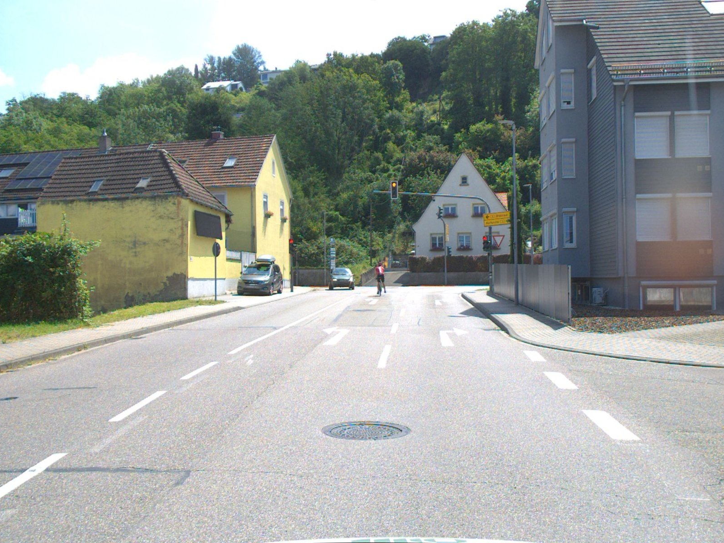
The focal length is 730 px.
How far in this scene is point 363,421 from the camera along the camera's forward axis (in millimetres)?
7410

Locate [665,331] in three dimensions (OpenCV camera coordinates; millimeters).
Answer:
(6852, 1297, 16406)

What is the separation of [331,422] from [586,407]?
2.95m

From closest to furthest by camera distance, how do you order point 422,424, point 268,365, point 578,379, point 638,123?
point 422,424 → point 578,379 → point 268,365 → point 638,123

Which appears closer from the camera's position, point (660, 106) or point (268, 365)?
point (268, 365)

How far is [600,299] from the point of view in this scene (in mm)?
26484

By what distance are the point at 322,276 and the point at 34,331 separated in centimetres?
4981

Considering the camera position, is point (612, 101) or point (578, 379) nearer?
point (578, 379)

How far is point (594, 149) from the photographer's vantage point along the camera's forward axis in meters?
27.7

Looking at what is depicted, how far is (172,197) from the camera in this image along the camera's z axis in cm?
3396

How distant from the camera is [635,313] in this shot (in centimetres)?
2045

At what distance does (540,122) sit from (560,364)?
23.4 meters

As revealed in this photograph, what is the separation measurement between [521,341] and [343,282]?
106 feet

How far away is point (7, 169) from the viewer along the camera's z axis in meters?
51.9

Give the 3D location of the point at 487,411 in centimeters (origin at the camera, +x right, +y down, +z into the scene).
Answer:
(136, 145, 791)

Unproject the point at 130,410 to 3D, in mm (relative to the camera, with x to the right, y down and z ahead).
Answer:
(-2680, 1538, 8522)

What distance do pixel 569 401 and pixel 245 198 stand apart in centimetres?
3763

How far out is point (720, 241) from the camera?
24050 millimetres

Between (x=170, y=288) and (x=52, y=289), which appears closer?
(x=52, y=289)

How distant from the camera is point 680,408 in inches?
320

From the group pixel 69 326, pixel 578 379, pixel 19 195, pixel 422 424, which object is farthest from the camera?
pixel 19 195

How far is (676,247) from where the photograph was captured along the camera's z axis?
24.2 meters

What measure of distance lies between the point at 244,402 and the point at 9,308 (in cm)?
1288
